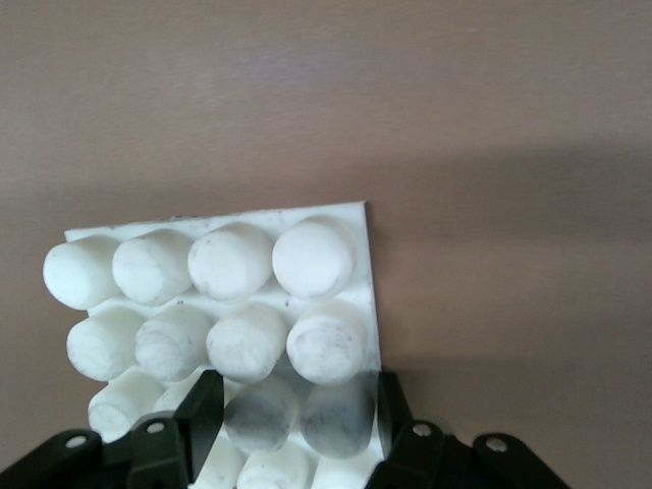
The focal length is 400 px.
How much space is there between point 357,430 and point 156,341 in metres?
0.080

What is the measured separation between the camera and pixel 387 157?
0.444 ft

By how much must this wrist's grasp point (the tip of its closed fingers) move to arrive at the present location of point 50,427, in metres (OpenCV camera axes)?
(-0.133, 0.034, 0.039)

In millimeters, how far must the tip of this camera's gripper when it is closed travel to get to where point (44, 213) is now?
135

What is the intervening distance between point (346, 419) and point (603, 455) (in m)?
0.097

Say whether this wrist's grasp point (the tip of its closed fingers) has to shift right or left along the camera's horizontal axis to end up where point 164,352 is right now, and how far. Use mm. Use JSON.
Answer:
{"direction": "left", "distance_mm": 50}

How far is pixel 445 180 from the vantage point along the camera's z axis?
0.133 metres

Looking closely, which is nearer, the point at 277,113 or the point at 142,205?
the point at 277,113

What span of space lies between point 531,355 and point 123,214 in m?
0.167

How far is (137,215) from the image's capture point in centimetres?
16.0

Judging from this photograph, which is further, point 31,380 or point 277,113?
point 31,380

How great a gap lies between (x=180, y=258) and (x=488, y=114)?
0.379 ft

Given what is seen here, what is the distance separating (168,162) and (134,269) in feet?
0.141

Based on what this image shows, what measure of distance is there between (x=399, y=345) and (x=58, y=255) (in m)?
0.132

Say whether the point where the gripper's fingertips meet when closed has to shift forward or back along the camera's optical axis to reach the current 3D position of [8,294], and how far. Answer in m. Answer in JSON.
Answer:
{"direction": "forward", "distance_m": 0.021}

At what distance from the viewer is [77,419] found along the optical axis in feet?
0.646

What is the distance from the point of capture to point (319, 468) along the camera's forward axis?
0.508 ft

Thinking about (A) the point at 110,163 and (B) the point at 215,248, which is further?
(A) the point at 110,163

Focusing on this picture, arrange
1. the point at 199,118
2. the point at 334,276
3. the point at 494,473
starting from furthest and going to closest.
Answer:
the point at 199,118, the point at 334,276, the point at 494,473

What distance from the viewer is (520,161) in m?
0.127

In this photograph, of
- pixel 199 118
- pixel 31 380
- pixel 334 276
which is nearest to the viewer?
pixel 334 276

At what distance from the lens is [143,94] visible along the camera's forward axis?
0.480 ft

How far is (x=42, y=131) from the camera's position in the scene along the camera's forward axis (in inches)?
6.25

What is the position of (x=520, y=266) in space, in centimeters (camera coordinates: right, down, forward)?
(6.6, 0.7, 13.5)

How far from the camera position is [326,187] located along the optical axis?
0.466 feet

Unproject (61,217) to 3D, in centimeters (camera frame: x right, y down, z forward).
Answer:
(-11.5, -1.2, 16.8)

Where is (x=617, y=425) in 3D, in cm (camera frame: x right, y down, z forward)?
(10.4, 6.5, 14.1)
